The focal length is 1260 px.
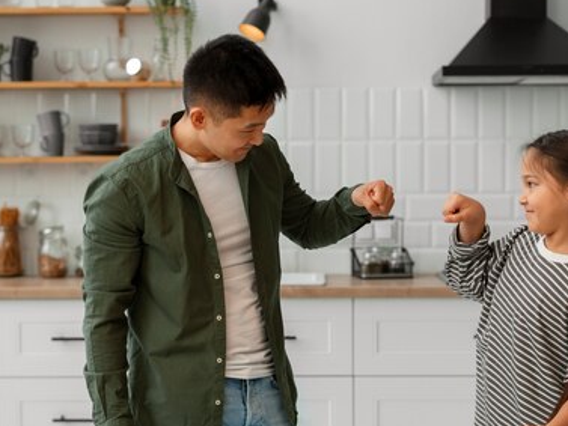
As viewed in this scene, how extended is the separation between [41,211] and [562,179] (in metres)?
2.85

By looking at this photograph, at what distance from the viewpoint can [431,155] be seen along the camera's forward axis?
15.9 feet

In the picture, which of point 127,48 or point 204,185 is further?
point 127,48

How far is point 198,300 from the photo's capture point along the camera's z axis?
2624mm

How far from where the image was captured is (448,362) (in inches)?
166

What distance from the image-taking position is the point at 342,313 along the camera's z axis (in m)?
4.22

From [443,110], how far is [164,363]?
8.06ft

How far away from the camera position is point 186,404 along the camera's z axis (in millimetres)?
2626

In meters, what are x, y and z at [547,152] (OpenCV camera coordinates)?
(0.52, -0.12, 2.47)

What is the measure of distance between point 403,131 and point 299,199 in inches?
77.2

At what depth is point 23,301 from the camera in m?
4.25

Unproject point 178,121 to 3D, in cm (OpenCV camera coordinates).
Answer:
(-23, -20, 274)

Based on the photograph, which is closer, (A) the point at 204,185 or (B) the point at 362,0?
(A) the point at 204,185

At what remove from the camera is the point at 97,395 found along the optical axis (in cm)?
255

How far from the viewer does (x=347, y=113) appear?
484 cm

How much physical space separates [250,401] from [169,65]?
2.34 metres

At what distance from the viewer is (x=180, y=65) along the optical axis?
4.79m

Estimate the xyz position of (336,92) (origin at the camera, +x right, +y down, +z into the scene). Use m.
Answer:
(0.20, -0.46, 4.84)

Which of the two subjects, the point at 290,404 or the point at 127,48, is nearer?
the point at 290,404

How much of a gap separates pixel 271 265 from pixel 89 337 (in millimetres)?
427

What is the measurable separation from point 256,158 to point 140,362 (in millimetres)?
510
